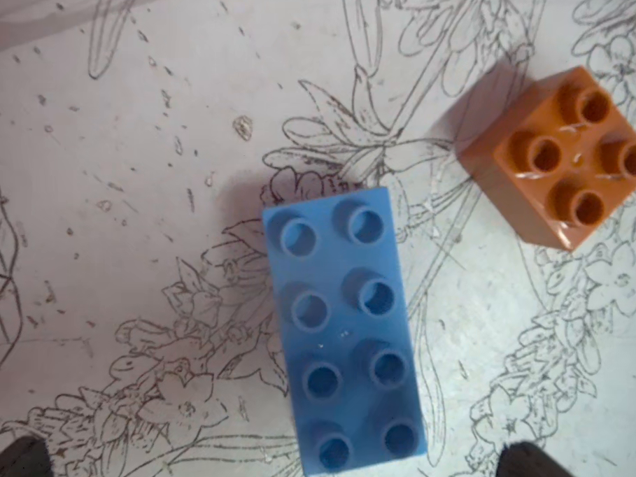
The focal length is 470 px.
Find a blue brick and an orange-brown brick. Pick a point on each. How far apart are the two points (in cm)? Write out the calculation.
Blue brick: at (331, 236), depth: about 11.5 cm
Orange-brown brick: at (560, 161), depth: about 11.4 cm
Offset in the image plane: about 5.8 cm
Depth offset = 11.5 - 11.4 = 0.1 cm
Distance = sqrt(offset in the image plane^2 + depth offset^2) = sqrt(5.8^2 + 0.1^2) = 5.8 cm
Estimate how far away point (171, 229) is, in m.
0.131
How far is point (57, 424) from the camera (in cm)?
13.1
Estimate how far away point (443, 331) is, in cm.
13.7
